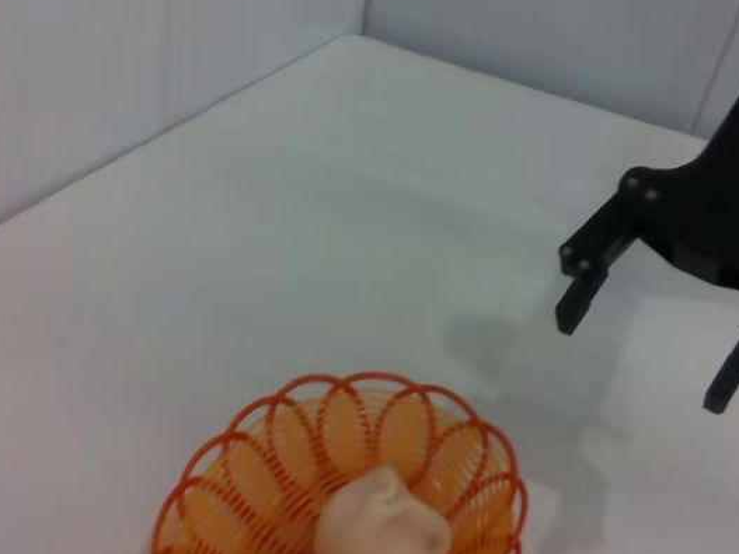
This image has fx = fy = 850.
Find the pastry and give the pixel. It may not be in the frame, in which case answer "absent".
[377, 544]

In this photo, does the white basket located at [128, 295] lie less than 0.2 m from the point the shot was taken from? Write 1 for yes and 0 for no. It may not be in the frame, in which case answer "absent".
absent

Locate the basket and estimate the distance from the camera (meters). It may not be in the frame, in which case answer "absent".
[250, 533], 0.391 m

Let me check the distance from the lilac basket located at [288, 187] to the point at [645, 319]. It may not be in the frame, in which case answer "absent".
absent

